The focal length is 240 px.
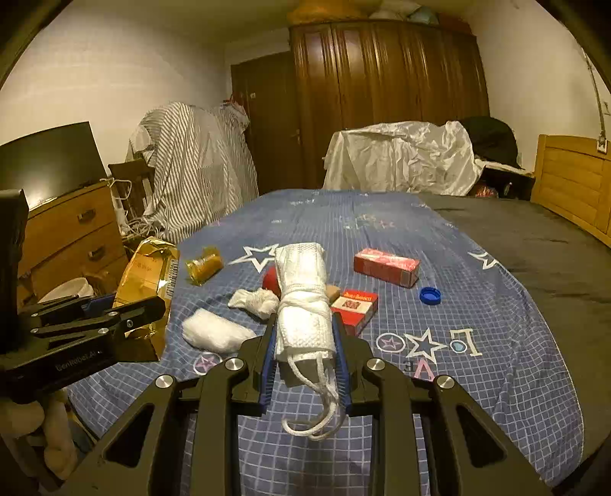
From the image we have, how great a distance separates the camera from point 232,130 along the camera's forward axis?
2.015 metres

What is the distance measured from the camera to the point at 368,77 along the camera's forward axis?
1.570 m

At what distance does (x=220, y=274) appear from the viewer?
0.473 m

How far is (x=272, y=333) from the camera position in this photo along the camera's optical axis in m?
0.101

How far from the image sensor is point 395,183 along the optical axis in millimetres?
1455

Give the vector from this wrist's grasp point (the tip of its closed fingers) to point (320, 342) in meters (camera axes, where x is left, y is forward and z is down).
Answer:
(-0.006, -0.034, -0.003)

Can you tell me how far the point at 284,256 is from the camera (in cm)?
13.7

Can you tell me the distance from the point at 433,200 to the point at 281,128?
6.659ft

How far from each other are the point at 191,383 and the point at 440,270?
0.491 metres

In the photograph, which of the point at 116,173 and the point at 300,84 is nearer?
the point at 116,173

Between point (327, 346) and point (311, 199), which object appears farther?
point (311, 199)

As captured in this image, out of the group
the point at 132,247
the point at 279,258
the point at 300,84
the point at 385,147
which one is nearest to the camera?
the point at 279,258

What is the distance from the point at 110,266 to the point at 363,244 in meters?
1.120

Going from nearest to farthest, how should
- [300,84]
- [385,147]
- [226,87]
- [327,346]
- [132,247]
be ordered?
[327,346], [132,247], [385,147], [300,84], [226,87]

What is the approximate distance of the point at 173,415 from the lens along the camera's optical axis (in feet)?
0.178

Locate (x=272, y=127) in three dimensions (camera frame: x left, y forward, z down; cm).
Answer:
(37.1, 238.8, -155.7)

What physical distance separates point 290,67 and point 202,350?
2.916 metres

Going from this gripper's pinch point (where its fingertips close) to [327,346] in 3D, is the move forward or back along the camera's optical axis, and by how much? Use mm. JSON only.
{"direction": "back", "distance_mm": 35}

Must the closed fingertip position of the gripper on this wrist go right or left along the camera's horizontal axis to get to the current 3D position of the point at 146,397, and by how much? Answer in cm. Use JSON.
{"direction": "left", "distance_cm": 5.3}

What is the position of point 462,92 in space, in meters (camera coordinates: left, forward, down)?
(-1.470, 1.371, -1.577)

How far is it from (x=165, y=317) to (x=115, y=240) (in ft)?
3.584

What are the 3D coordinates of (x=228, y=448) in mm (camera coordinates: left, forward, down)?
(19, 43, 48)

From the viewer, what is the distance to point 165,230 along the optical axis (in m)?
1.153

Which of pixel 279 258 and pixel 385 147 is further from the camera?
pixel 385 147

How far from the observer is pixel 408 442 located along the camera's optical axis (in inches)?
1.70

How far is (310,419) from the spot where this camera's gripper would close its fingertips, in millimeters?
129

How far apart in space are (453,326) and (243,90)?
3086 millimetres
